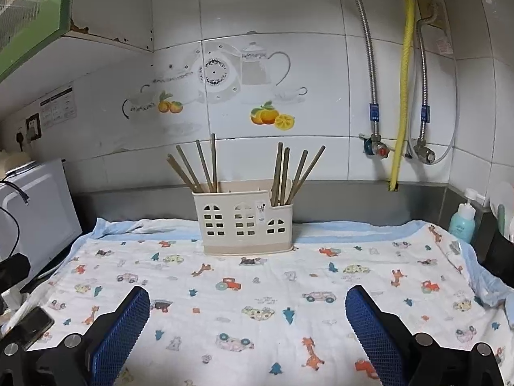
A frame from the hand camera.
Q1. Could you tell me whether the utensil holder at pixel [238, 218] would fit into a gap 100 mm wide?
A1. no

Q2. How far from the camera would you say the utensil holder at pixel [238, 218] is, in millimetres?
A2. around 487 mm

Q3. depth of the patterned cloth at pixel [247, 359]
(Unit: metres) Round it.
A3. around 0.30 m

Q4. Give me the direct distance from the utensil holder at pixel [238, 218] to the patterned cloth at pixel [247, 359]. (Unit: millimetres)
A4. around 268 mm

